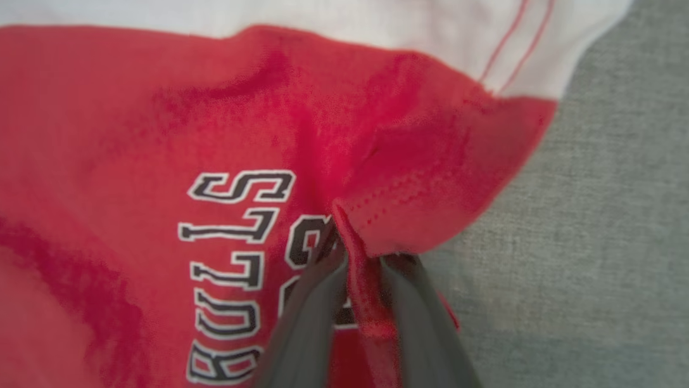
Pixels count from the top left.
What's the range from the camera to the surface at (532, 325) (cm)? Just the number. 9.6
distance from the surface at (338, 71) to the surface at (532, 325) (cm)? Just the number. 9.7
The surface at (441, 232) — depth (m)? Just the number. 0.092
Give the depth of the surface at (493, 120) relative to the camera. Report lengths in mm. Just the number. 87
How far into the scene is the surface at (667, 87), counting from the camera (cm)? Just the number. 8.6
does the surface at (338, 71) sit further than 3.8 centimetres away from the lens Yep.
